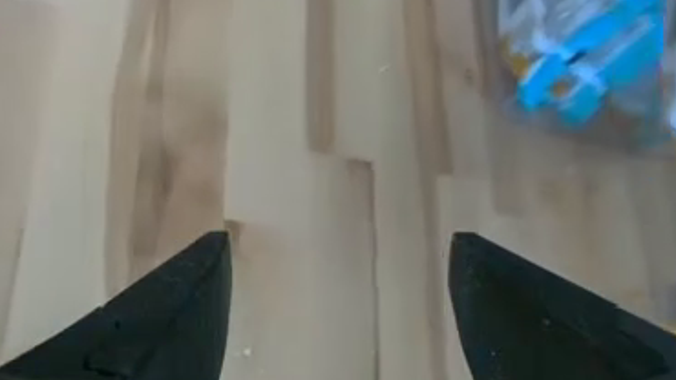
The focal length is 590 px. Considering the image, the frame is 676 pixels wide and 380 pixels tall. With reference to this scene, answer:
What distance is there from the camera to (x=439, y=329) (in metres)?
0.333

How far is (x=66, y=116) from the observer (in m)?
0.259

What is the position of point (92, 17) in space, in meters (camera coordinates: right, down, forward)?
(-0.121, -0.085, 0.277)

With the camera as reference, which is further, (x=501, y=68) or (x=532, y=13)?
(x=501, y=68)

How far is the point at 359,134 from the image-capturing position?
0.340 metres

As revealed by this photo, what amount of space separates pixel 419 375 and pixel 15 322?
19.8cm

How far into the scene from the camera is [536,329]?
7.9 centimetres

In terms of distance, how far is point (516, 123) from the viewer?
0.407m

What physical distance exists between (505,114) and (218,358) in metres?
0.344

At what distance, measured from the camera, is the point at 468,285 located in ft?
0.323

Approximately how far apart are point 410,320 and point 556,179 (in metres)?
0.159

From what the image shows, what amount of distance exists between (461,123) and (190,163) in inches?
7.13

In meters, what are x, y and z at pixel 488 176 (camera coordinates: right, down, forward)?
(0.094, -0.009, 0.382)

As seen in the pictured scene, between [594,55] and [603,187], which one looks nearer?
[594,55]

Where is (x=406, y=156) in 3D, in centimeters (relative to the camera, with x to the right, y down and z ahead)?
(3.9, -2.0, 35.3)

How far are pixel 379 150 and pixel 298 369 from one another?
0.425 ft

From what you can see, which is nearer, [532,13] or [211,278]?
[211,278]

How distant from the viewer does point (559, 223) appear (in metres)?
0.403

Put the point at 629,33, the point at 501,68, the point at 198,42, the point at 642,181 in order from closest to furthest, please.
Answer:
the point at 198,42 → the point at 629,33 → the point at 501,68 → the point at 642,181

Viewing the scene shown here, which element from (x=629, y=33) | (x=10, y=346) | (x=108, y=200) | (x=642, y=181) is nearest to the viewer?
(x=10, y=346)

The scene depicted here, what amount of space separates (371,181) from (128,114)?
137 mm

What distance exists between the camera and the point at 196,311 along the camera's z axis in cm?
7.9

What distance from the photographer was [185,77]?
294 mm
